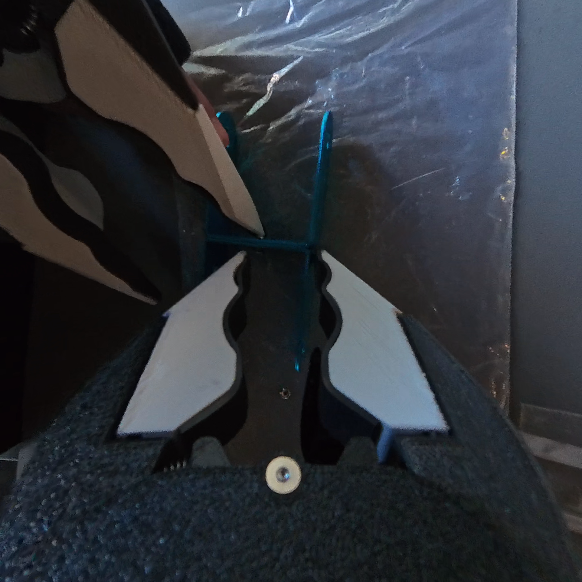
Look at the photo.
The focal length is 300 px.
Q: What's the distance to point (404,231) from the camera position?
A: About 15.3 cm.
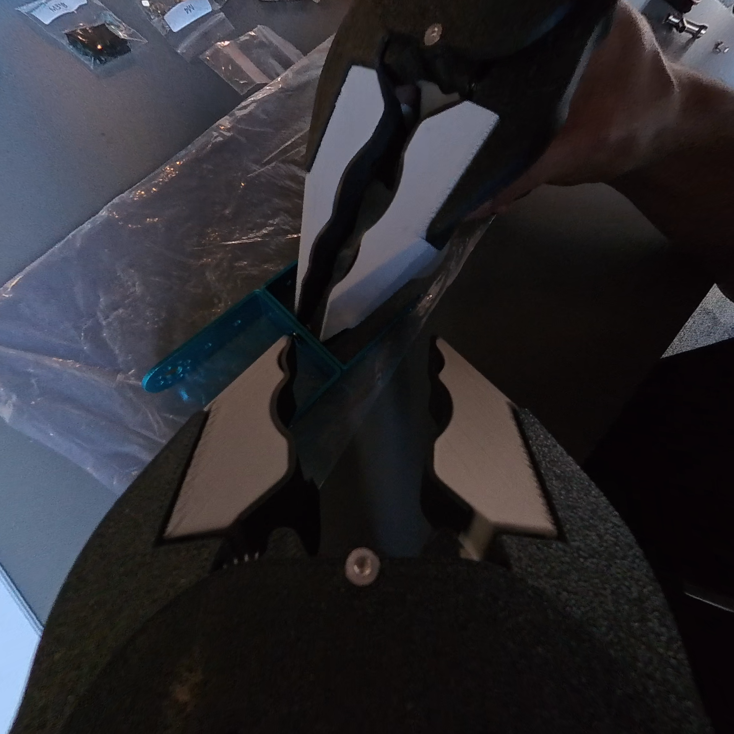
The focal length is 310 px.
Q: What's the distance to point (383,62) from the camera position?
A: About 11.4 cm.
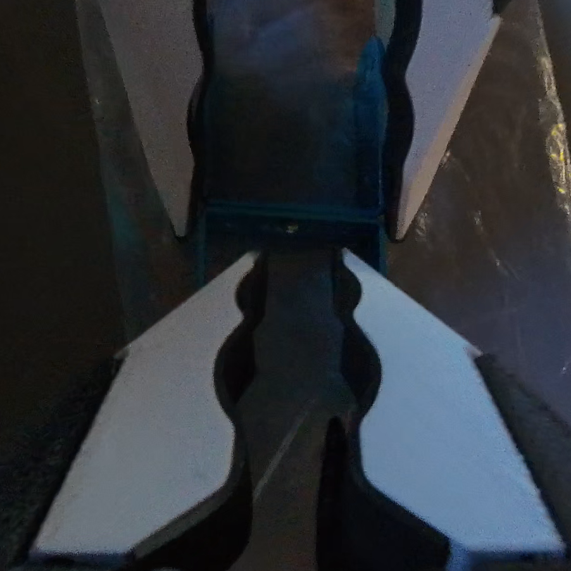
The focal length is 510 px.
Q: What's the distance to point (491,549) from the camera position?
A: About 6.1 cm.
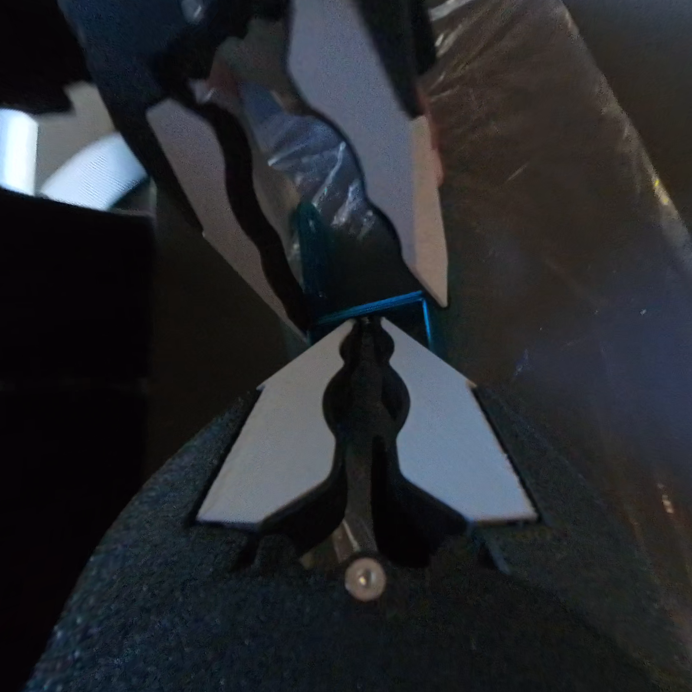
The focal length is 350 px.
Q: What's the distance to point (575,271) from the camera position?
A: About 13.5 cm.
